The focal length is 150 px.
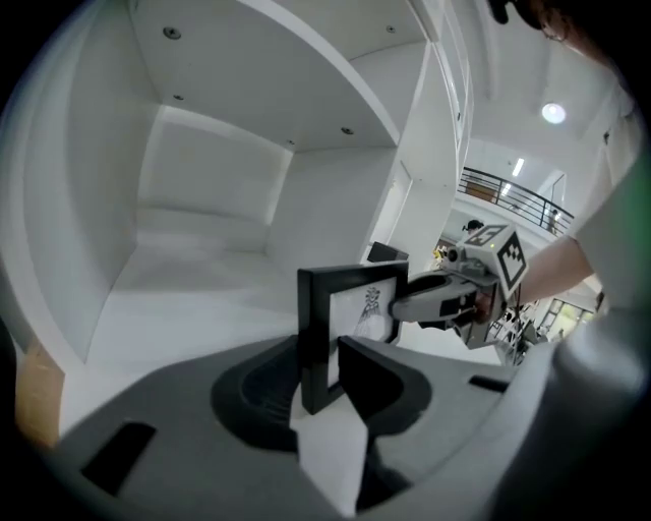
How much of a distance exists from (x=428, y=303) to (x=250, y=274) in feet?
0.835

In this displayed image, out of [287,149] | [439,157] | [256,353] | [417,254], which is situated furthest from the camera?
[417,254]

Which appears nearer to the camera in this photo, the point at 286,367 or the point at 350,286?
the point at 286,367

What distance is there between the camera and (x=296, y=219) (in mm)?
259

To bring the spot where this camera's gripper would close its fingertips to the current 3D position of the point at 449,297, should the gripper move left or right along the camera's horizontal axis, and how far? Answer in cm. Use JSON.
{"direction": "right", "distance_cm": 12.1}

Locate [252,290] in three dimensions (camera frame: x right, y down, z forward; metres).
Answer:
(-0.102, 0.045, 0.204)

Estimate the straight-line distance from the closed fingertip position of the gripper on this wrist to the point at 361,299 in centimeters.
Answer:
3.2

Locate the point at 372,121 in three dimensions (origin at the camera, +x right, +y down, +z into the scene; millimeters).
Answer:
(46, -131, 113)

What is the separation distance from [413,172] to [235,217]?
796 mm

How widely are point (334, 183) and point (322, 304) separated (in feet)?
0.561

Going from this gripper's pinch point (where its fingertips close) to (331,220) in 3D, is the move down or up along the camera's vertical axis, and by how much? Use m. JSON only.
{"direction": "up", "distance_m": 0.106}

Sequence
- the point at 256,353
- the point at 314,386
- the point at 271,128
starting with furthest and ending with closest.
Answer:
1. the point at 271,128
2. the point at 314,386
3. the point at 256,353

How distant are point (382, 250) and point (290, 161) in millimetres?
521

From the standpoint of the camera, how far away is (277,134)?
205mm

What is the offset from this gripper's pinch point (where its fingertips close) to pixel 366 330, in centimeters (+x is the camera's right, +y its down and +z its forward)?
(3.0, 1.2, 2.0)

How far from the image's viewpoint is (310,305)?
0.307 ft

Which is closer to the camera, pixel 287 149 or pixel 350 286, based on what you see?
pixel 350 286

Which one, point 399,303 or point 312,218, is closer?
point 399,303

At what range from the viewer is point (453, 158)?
0.380 metres

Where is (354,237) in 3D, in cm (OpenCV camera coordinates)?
(3.5, -2.6, 18.0)

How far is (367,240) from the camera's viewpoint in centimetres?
17.7

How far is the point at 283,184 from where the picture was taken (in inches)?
11.61

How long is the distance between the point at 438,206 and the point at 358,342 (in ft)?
2.800

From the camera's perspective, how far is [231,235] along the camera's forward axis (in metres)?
0.284

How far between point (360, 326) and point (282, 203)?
0.268m

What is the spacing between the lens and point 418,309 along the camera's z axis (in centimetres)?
14.2

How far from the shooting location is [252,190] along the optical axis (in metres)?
0.288
